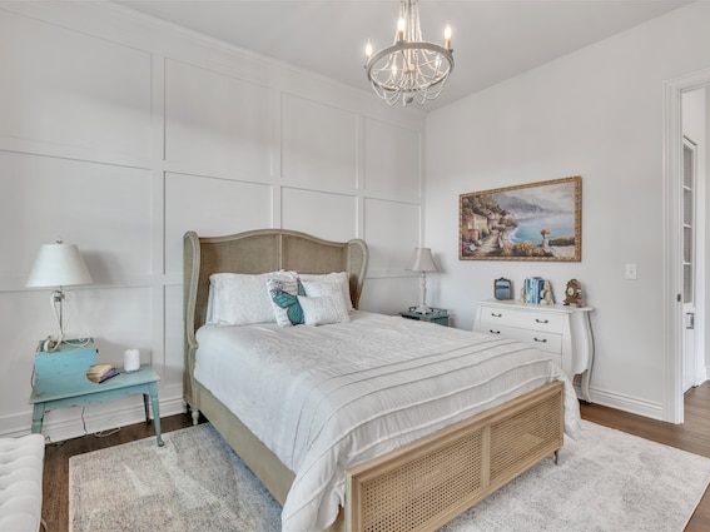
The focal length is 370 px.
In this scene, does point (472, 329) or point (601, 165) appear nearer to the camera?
point (601, 165)

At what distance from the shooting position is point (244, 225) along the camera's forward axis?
334 centimetres

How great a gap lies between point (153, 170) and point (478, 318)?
3.22 metres

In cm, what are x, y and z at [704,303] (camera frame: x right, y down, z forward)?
(362, 39, 399)

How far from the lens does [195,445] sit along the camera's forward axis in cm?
242

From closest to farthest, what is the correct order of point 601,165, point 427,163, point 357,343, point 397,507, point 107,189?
point 397,507 < point 357,343 < point 107,189 < point 601,165 < point 427,163

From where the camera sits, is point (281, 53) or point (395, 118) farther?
point (395, 118)

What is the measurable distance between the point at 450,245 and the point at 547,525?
3.15 metres

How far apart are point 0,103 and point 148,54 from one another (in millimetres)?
1053

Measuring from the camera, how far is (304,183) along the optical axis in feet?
12.2

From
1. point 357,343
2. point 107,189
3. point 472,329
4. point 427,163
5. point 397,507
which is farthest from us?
point 427,163

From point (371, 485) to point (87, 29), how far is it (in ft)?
11.2

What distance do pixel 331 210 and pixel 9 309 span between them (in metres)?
2.72

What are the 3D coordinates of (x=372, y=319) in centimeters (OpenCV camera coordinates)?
(14, 45, 309)

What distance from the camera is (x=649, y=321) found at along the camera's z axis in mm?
3024

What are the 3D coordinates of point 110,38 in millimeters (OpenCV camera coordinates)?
(-1816, -1692, 2675)

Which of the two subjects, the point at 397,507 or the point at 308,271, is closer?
the point at 397,507

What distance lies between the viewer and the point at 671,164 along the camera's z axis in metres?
2.92

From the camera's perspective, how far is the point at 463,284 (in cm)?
436

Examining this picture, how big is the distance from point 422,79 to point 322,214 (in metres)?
1.77

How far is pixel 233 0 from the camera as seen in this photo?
265 cm

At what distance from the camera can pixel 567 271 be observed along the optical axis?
3.47 metres

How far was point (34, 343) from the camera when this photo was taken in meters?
2.40
